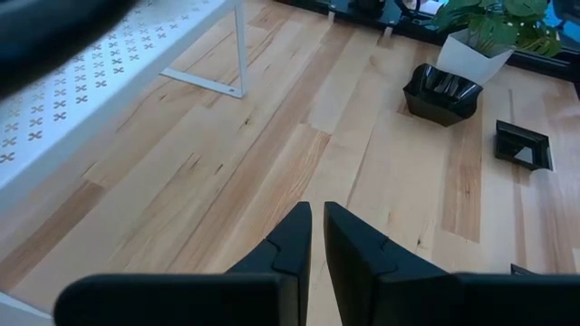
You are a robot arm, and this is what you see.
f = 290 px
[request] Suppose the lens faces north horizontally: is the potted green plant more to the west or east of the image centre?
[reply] east
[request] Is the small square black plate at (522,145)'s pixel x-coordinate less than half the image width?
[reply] no
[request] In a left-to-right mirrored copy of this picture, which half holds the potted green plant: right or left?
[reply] left
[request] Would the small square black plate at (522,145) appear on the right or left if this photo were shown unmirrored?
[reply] right
